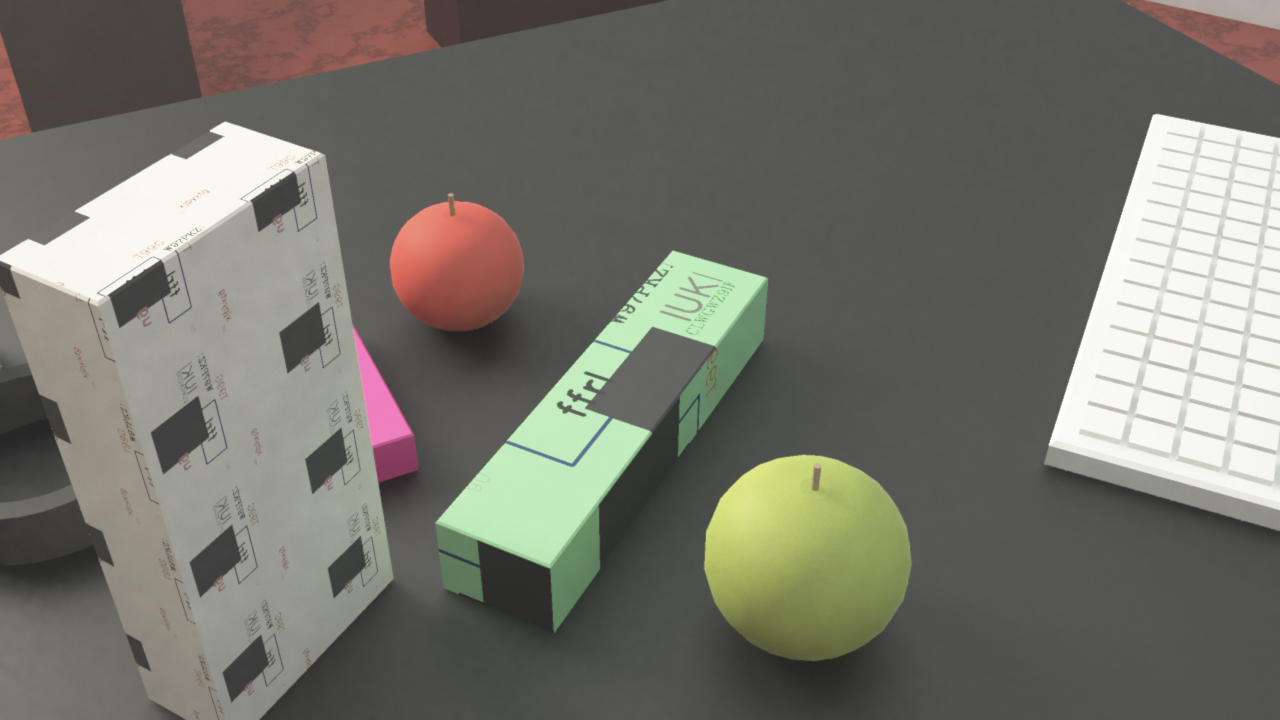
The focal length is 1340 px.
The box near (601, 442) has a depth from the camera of 0.501 m.
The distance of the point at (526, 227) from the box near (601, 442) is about 0.208 m.
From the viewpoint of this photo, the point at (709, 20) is 0.872 m away.
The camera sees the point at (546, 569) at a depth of 0.455 m.
